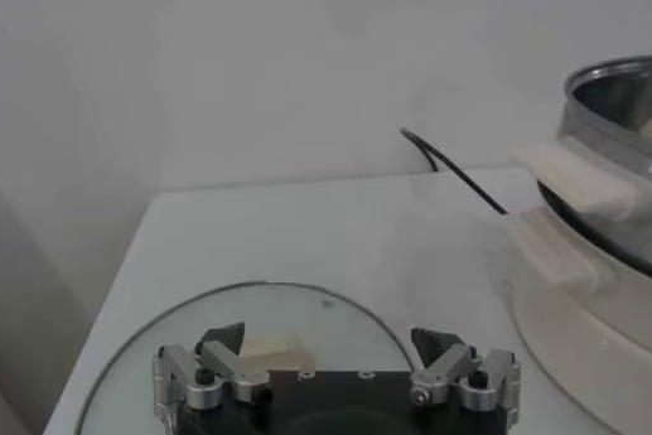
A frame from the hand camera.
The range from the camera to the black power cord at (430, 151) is 55.7 cm.
